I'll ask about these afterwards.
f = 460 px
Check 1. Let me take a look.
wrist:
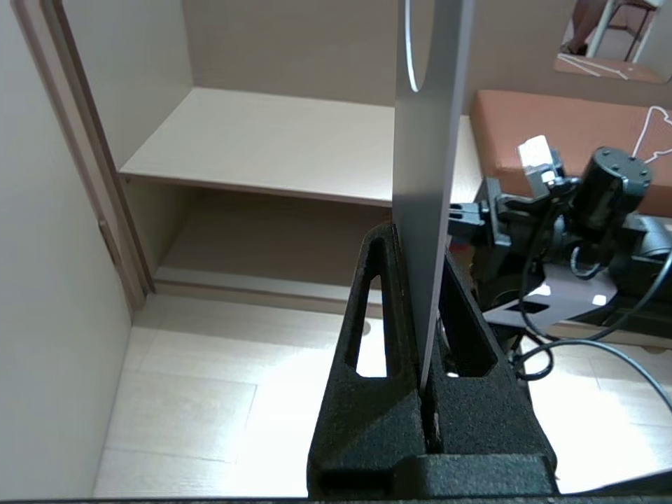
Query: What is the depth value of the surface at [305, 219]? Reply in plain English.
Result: About 1.54m.
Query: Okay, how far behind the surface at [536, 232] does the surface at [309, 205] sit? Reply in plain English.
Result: 1.16m farther.
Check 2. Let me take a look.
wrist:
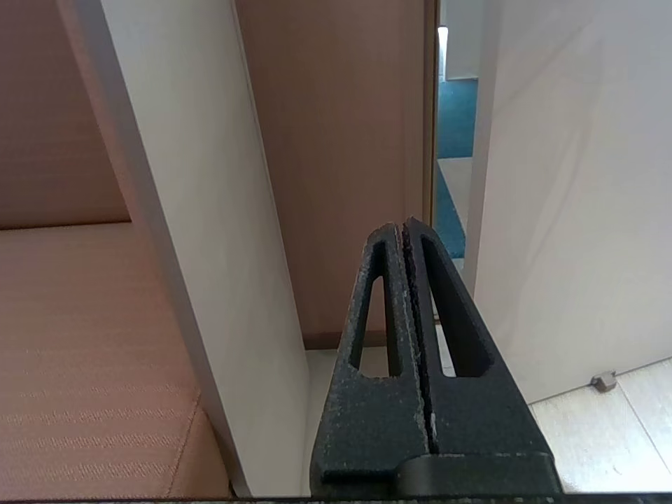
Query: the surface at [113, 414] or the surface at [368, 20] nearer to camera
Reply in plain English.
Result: The surface at [113, 414], it seems.
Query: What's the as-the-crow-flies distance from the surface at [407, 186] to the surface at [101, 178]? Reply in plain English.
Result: 0.56m or so.
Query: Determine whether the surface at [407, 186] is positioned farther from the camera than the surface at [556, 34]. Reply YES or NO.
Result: YES.
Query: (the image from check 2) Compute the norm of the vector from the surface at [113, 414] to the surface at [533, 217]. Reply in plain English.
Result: I'd say 0.60m.
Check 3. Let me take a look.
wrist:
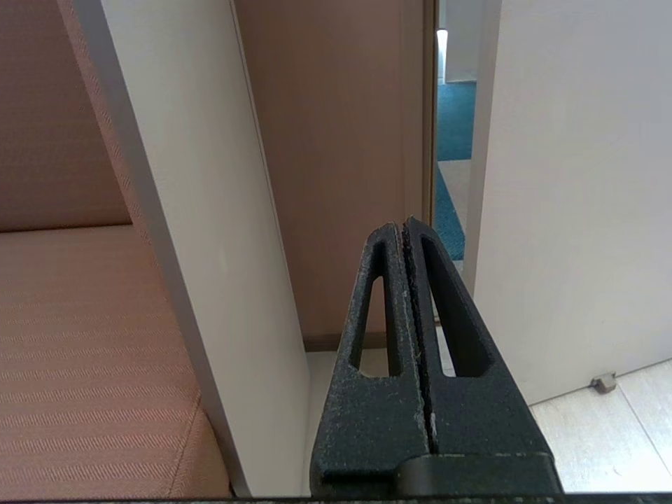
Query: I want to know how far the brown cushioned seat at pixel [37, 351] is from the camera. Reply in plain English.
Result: Roughly 0.60m.
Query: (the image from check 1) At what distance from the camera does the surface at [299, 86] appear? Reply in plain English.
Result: Close to 1.37m.
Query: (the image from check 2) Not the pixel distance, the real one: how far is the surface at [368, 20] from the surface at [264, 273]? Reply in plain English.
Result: About 0.43m.
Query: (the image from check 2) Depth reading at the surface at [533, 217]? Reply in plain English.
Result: It's about 0.65m away.
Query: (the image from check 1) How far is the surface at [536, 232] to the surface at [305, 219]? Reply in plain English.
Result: Roughly 1.15m.
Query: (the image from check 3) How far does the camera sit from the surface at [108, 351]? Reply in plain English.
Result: That's 0.58m.
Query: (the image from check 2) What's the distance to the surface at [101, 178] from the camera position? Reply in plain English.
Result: That's 0.84m.
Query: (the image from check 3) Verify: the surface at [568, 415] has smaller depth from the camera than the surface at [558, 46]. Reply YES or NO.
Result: NO.
